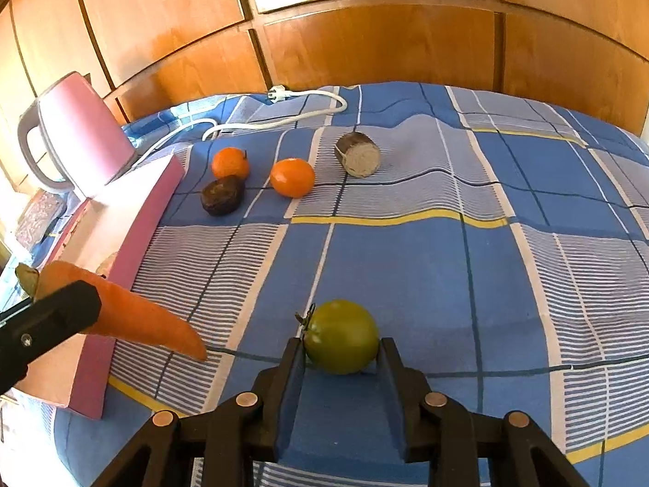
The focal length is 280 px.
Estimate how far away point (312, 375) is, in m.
0.130
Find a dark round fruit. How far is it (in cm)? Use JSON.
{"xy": [222, 196], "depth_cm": 22.0}
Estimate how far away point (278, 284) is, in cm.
17.3
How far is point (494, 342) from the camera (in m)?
0.122
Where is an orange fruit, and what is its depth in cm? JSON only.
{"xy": [291, 176], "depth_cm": 21.2}
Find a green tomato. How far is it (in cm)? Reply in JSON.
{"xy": [342, 335], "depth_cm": 11.0}
